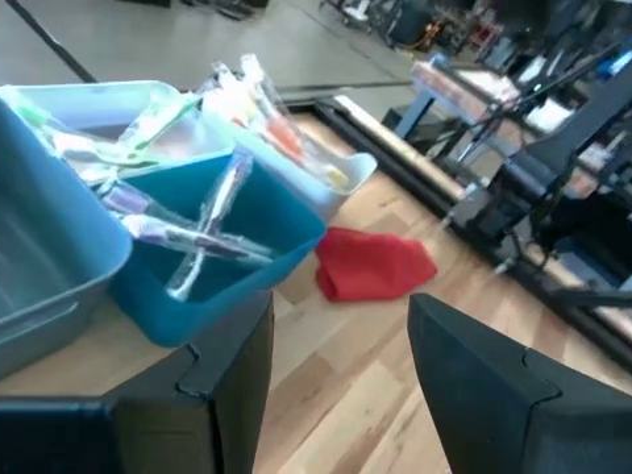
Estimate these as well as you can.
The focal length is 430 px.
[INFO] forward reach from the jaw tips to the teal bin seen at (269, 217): 32.5 centimeters.
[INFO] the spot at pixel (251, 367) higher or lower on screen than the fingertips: Lower.
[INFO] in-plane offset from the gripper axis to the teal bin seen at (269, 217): Left by 4.3 centimeters; down by 7.3 centimeters.
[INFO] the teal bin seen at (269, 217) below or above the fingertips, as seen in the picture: Above.
